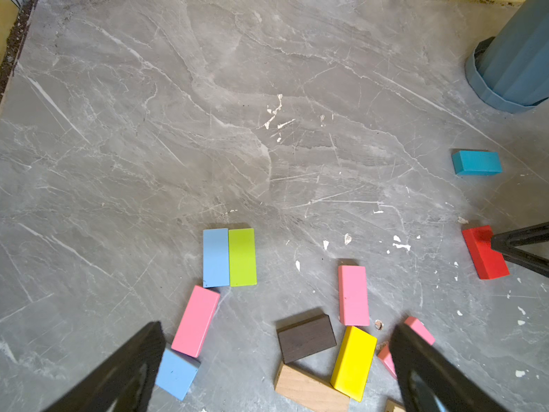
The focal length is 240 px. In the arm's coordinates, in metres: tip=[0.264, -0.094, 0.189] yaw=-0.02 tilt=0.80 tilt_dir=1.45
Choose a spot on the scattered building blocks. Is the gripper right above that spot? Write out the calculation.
Scattered building blocks: at (353, 363)
Spot straight below the gripper: (256, 304)
Offset right in the picture: about 0.102 m
Offset up in the picture: about -0.054 m
Picture right, in the arm's axes = (cos(yaw), sin(yaw)) = (cos(-0.02), sin(-0.02)) = (1.000, -0.020)
Picture up, in the arm's axes = (-sin(yaw), cos(yaw)) = (0.020, 1.000)
Move = offset right * picture right + offset up * picture up = 0.102 * (1.000, -0.020) + (-0.054) * (0.020, 1.000) = (0.101, -0.056) m
Target = tip + move = (0.264, -0.094) + (0.101, -0.056) = (0.365, -0.150) m
Distance to move = sqrt(0.101^2 + (-0.056)^2) = 0.115 m
Lined up (within 0.02 m)? 0.115 >= 0.02, so no
